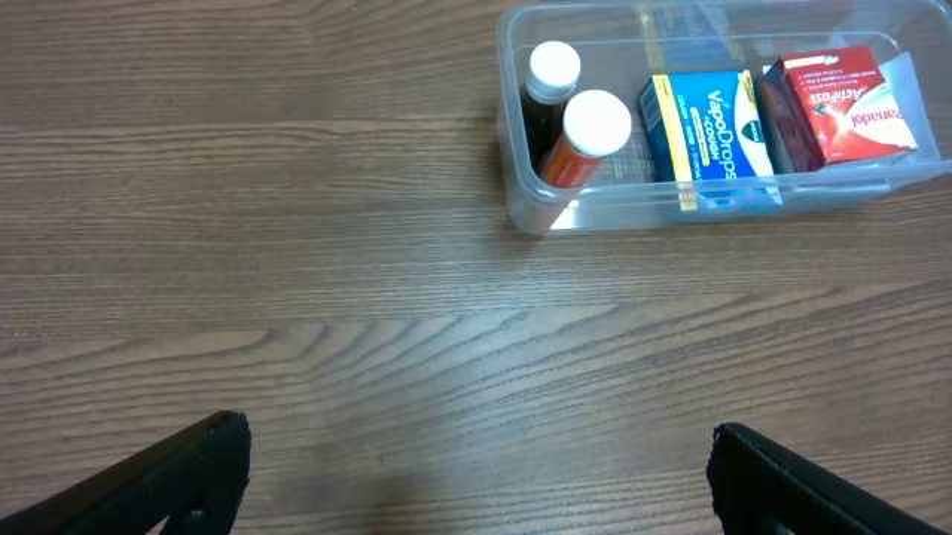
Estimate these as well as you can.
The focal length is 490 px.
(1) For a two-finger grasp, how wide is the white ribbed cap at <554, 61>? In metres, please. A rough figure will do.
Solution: 0.03 metres
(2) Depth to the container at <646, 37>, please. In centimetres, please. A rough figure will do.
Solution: 33 centimetres
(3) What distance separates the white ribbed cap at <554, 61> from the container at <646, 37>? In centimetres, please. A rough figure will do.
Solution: 10 centimetres
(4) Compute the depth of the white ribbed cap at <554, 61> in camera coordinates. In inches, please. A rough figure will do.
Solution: 11 inches
